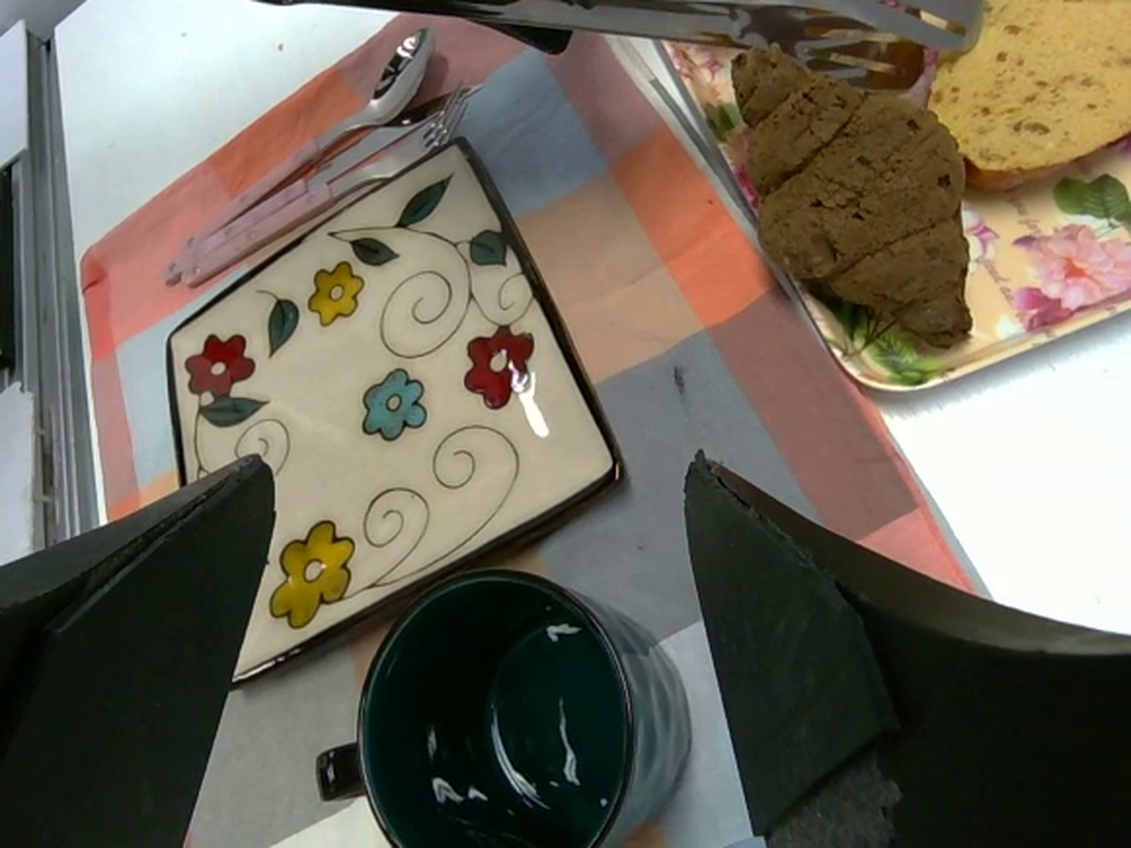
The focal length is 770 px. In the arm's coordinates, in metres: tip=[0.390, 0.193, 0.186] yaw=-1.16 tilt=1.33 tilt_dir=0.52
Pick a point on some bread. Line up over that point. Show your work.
Bread: at (1057, 51)
Where the gripper would land: (667, 599)
Offset right in the image ≈ 0.161 m
Offset up in the image ≈ 0.177 m
Image right, in the arm's axes = (cos(yaw), sin(yaw)) = (cos(-1.16), sin(-1.16)) = (0.399, -0.917)
Image up, in the arm's axes = (-sin(yaw), cos(yaw)) = (0.917, 0.399)
Move = offset right × image right + offset up × image up = 0.161 × (0.399, -0.917) + 0.177 × (0.917, 0.399) = (0.227, -0.077) m
Goal = tip + move = (0.390, 0.193) + (0.227, -0.077) = (0.617, 0.116) m
Distance to move = √(0.227² + (-0.077)²) = 0.240 m
Already lined up (within 0.02 m)? 0.240 ≥ 0.02, so no
